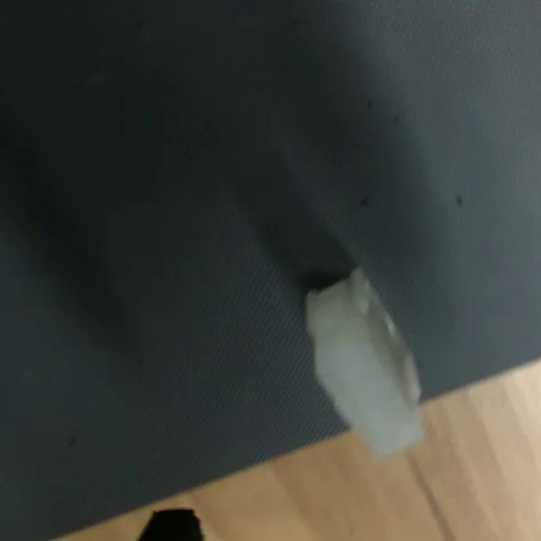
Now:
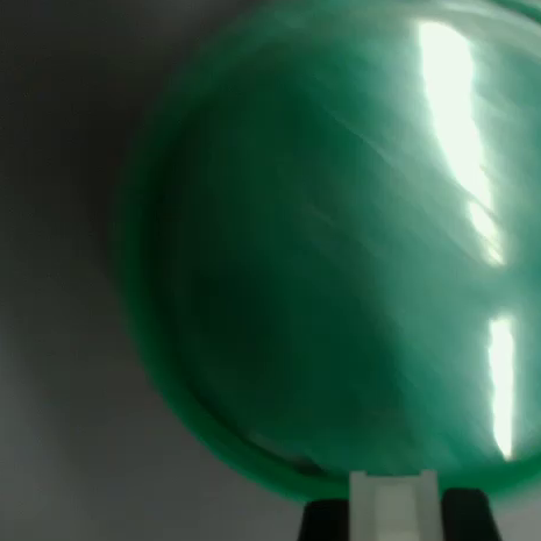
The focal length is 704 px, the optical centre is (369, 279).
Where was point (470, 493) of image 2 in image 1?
on the gripper
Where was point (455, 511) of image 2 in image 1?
on the gripper
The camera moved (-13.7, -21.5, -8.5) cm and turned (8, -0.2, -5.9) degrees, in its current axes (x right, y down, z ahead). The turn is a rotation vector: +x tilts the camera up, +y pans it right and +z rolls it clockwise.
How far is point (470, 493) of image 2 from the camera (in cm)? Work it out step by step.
In image 1: it moves with the camera, so can't triangulate
Depth: about 10.6 cm
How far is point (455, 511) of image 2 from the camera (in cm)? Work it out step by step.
In image 1: it moves with the camera, so can't triangulate
Depth: about 10.2 cm
